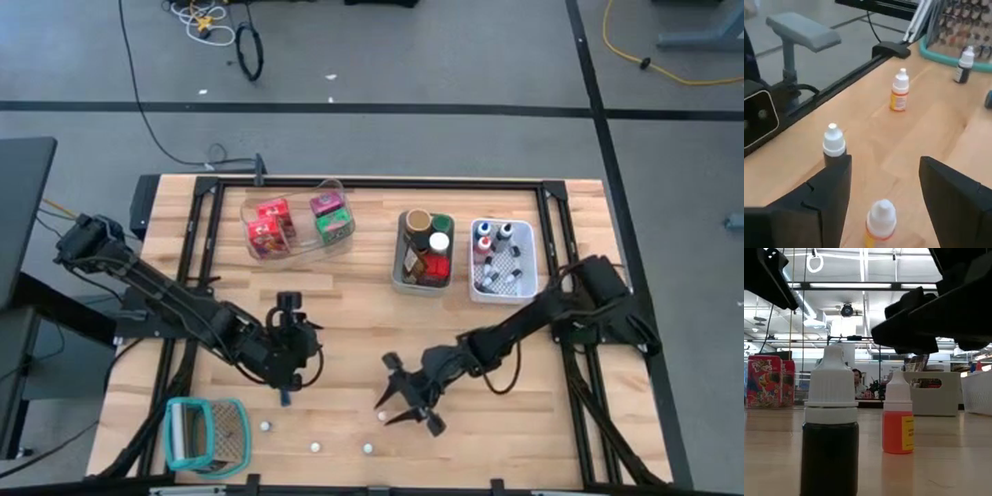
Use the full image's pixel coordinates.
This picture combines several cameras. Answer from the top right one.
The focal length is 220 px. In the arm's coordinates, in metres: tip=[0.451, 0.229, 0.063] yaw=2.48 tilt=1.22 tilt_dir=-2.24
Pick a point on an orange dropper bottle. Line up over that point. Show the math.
Orange dropper bottle: pixel (881, 222)
Where the gripper would land: (885, 193)
Error right in the image ≈ -0.002 m
Error up in the image ≈ -0.012 m
Image right, in the arm's axes = (cos(yaw), sin(yaw)) = (cos(2.48), sin(2.48)) = (-0.789, 0.614)
Image up, in the arm's axes = (-sin(yaw), cos(yaw)) = (-0.614, -0.789)
Move = error right × image right + error up × image up = -0.002 × (-0.789, 0.614) + (-0.012) × (-0.614, -0.789) = (0.009, 0.008) m
Goal = tip + move = (0.451, 0.229) + (0.009, 0.008) = (0.460, 0.237) m
Length of the move = √(0.009² + 0.008²) = 0.012 m
Lined up before the move (within 0.02 m)? 0.012 < 0.02, so yes
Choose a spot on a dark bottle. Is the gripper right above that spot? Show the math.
Dark bottle: pixel (833, 144)
Where the gripper would land: (885, 193)
Error right in the image ≈ -0.036 m
Error up in the image ≈ 0.048 m
Image right, in the arm's axes = (cos(yaw), sin(yaw)) = (cos(2.48), sin(2.48)) = (-0.789, 0.614)
Image up, in the arm's axes = (-sin(yaw), cos(yaw)) = (-0.614, -0.789)
Move = error right × image right + error up × image up = -0.036 × (-0.789, 0.614) + 0.048 × (-0.614, -0.789) = (-0.001, -0.060) m
Goal = tip + move = (0.451, 0.229) + (-0.001, -0.060) = (0.450, 0.169) m
Length of the move = √((-0.001)² + (-0.060)²) = 0.060 m
Lined up (within 0.02 m)? 0.060 ≥ 0.02, so no
